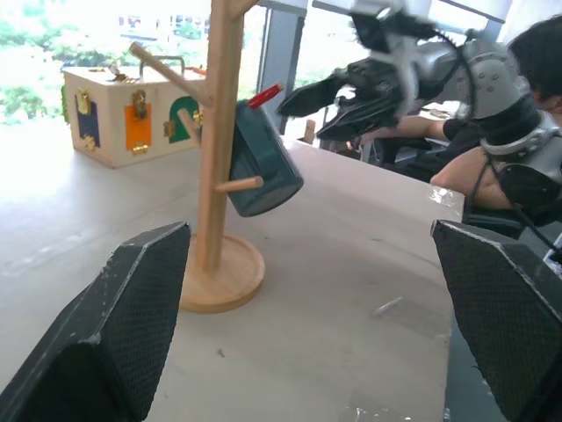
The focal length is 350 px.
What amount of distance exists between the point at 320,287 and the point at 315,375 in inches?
4.46

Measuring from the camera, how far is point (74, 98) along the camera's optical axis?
19.43 inches

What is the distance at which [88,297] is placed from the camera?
63mm

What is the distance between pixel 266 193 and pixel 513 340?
252mm

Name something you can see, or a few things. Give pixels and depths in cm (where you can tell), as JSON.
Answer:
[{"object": "mug", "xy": [264, 162], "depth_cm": 29.5}, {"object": "person", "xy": [476, 170]}]

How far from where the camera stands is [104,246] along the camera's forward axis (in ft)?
1.208

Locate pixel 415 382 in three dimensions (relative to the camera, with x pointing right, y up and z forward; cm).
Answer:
(11.1, -14.0, 28.3)

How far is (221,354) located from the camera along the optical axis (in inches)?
10.99

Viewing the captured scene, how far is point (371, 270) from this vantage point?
41.6 cm

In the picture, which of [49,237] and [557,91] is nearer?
[49,237]

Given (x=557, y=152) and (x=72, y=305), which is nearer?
(x=72, y=305)

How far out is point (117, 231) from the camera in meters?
0.395

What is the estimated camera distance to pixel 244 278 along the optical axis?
35.2 centimetres

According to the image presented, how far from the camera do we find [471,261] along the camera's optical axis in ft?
0.270

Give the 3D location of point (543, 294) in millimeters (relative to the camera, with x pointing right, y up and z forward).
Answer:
(48, -15, 62)

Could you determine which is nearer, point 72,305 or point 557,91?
point 72,305

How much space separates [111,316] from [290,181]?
25.1cm

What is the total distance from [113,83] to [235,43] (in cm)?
29.5
